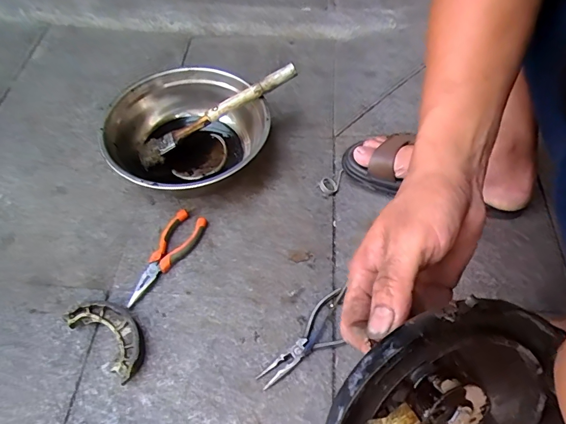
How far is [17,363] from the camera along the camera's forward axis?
485 mm

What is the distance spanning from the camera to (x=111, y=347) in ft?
1.641

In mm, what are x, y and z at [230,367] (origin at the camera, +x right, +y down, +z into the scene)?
(-64, 188, 488)

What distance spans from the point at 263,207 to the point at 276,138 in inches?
5.43

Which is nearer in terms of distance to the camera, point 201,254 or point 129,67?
point 201,254

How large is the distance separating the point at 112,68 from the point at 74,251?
384mm

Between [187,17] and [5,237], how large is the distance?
1.769 ft

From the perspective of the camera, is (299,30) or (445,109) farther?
(299,30)

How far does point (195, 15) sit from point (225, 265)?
1.830ft

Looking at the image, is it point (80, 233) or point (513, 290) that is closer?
point (513, 290)

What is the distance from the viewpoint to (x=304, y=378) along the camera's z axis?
48.2 cm

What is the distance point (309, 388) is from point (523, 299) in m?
0.298

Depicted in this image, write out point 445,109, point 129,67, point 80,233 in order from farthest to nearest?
point 129,67 → point 80,233 → point 445,109

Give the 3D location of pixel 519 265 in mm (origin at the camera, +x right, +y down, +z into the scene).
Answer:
(319, 72, 545)

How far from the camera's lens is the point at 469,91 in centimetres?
29.0

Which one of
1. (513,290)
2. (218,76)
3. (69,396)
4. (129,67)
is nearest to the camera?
(69,396)

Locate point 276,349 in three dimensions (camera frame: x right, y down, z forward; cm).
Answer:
(-0.8, 17.0, 50.1)

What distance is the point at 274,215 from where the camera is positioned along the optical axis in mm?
606

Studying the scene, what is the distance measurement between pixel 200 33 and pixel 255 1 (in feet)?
0.472

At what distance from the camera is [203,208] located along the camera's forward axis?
2.014 ft

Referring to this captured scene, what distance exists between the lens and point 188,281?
0.548 m

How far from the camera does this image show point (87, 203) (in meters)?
0.612

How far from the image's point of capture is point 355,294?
0.847 feet
